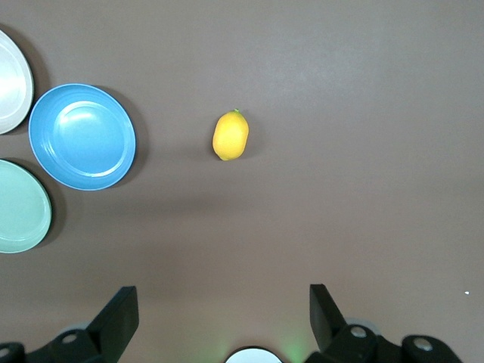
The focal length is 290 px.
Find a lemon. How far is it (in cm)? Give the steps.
Position in the image: (231, 134)
Edges: (224, 160), (236, 109)
Apparent size = √((236 − 224)² + (160 − 109)²) = 52 px
Actual size ≈ 9.5 cm
Depth = focal length × actual size ÷ apparent size = 290 × 9.5 ÷ 52 = 53.0 cm
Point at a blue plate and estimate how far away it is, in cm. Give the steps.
Position in the image: (81, 132)
Edges: (29, 137), (134, 137)
Apparent size = 134 − 29 = 105 px
Actual size ≈ 19.6 cm
Depth = focal length × actual size ÷ apparent size = 290 × 19.6 ÷ 105 = 54.1 cm
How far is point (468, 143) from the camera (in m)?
0.56
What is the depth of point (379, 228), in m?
0.60
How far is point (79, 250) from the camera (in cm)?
62.8
